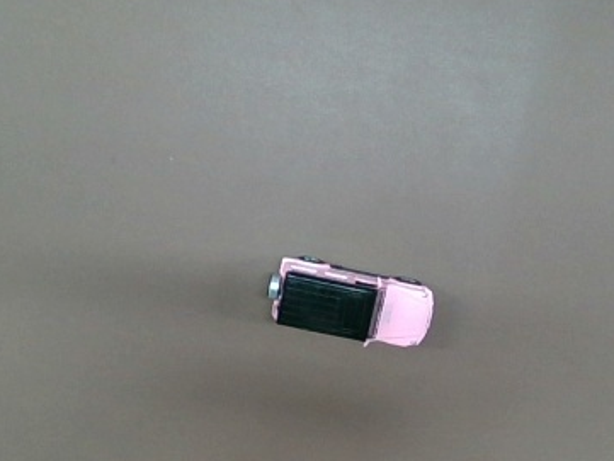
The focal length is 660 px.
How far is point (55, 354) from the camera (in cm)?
55.5
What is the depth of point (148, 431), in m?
0.567
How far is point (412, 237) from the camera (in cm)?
53.8
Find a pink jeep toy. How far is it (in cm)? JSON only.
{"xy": [318, 296], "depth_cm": 49.7}
